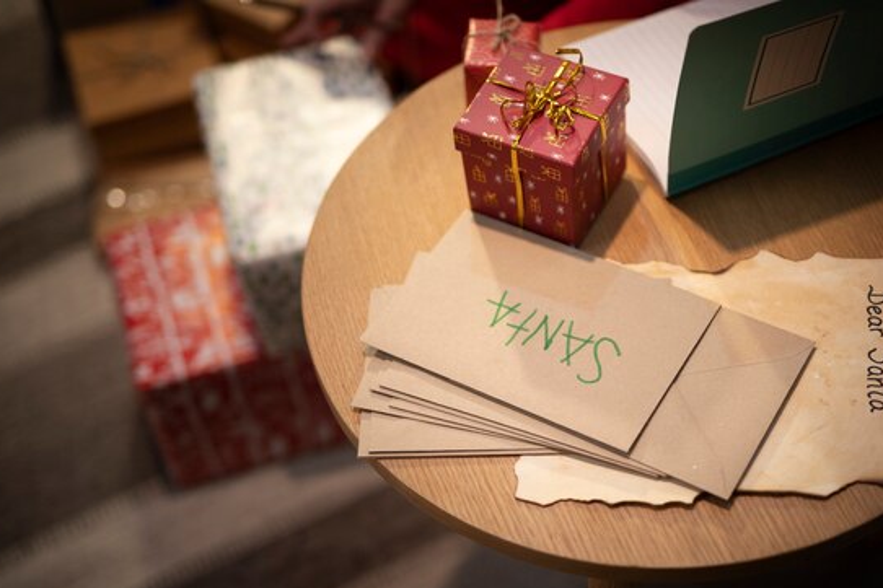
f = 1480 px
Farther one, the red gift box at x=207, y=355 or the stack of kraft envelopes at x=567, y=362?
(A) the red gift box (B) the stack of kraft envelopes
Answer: (A)
